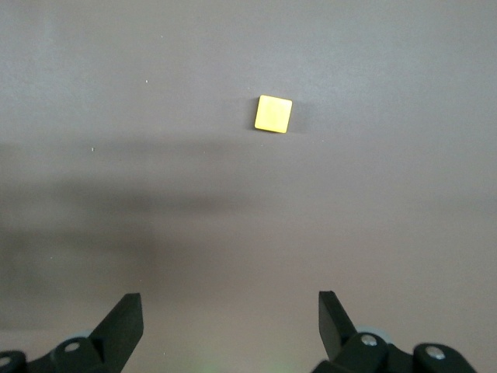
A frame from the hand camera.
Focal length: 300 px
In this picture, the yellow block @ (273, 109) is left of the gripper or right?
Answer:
right
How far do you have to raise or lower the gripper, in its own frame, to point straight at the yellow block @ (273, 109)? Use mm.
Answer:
up: 144 mm
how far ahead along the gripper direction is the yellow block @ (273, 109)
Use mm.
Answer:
about 314 mm
